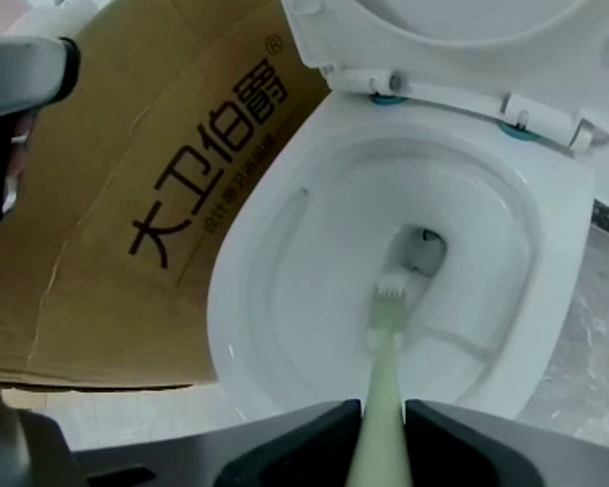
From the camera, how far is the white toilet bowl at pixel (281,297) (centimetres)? Around 33.5 cm.
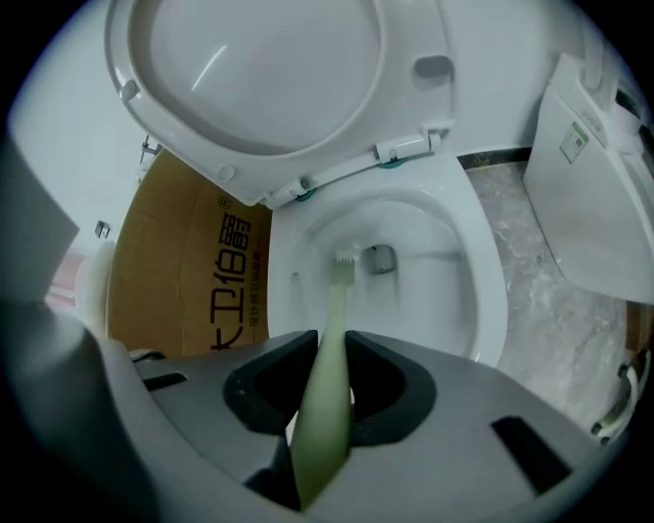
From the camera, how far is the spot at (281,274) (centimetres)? Around 28.0 cm.
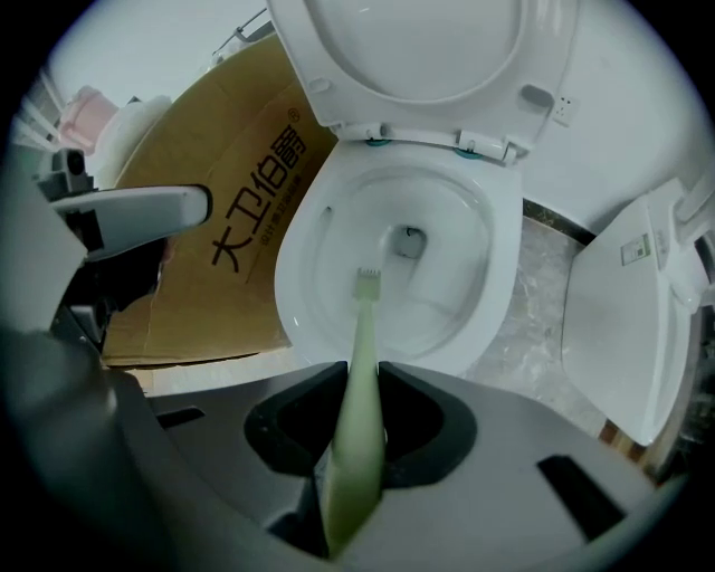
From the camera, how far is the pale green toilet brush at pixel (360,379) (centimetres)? Around 10.2 cm.
